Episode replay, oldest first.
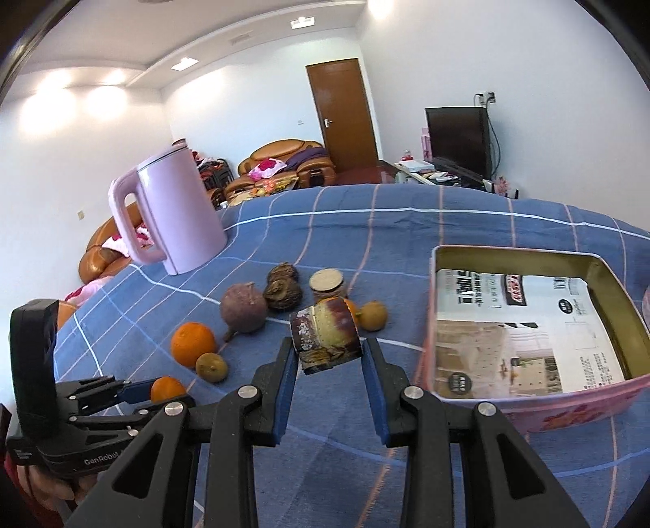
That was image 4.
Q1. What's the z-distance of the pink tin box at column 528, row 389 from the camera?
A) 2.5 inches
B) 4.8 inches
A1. B

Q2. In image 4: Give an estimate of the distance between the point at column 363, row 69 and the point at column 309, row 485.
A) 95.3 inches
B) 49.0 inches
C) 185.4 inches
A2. C

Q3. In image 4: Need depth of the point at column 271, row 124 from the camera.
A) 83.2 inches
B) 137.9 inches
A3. B

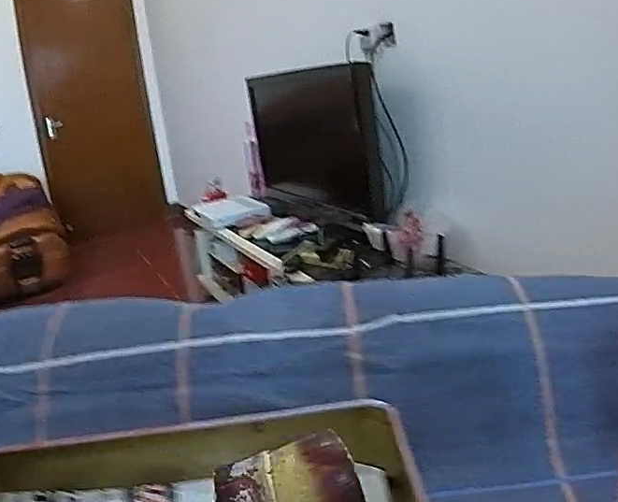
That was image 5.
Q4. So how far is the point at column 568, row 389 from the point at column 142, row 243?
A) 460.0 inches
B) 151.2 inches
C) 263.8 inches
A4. B

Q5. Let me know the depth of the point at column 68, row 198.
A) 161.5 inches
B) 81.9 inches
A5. A

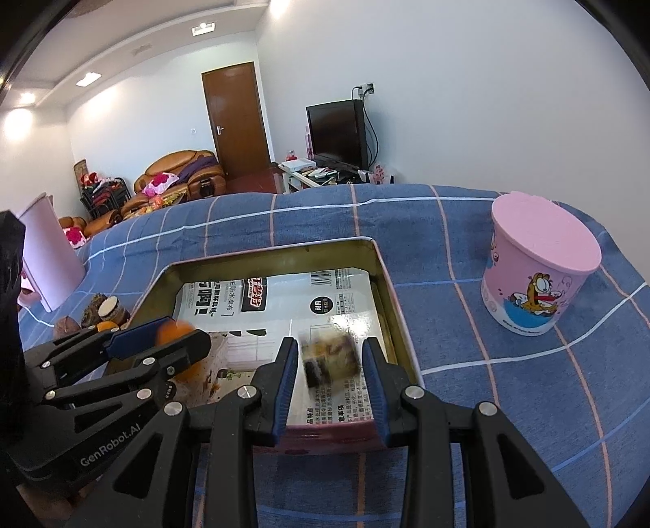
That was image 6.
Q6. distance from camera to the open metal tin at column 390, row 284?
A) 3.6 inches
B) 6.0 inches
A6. B

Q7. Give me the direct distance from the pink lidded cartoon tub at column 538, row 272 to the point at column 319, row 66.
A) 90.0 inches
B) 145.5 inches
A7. A

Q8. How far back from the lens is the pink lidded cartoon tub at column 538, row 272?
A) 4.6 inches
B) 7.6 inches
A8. A

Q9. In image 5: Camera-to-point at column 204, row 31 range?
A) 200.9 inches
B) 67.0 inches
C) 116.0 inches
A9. C

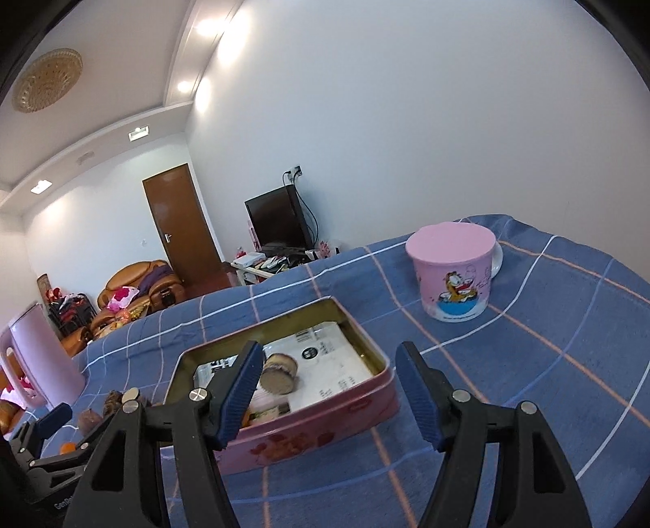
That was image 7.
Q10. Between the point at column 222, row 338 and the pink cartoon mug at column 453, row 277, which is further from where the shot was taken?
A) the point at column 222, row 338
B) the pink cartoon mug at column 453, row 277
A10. A

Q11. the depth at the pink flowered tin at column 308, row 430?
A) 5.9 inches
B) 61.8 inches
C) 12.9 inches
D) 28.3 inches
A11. A

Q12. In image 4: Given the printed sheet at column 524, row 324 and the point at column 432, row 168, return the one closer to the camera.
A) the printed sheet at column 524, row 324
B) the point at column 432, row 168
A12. A

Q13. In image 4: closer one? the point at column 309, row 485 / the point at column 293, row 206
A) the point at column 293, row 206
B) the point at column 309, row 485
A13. B

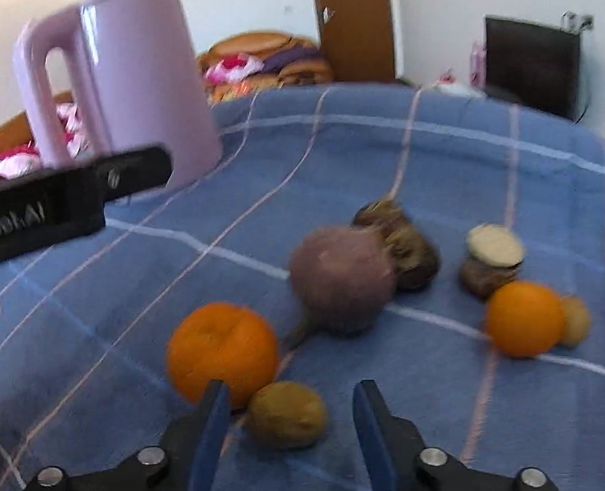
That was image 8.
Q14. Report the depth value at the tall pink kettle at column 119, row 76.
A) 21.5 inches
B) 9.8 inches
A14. B

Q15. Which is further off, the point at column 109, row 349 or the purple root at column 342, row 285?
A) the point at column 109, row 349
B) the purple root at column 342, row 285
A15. A

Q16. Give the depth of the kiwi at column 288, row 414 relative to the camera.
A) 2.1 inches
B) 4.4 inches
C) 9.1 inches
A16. B

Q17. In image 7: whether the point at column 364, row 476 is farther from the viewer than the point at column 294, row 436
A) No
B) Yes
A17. A

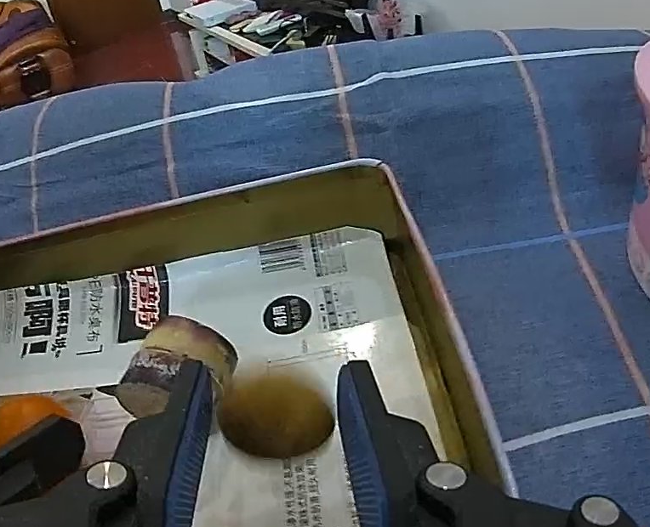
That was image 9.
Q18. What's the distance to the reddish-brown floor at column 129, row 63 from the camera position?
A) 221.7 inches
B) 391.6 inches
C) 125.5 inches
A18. C

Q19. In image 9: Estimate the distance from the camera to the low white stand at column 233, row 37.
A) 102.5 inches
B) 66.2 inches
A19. B

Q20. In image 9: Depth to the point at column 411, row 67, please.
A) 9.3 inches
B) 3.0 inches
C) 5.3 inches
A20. A

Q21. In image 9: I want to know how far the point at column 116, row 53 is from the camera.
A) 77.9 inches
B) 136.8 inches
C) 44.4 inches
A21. B

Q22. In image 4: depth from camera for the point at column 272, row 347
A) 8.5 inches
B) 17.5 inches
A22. A

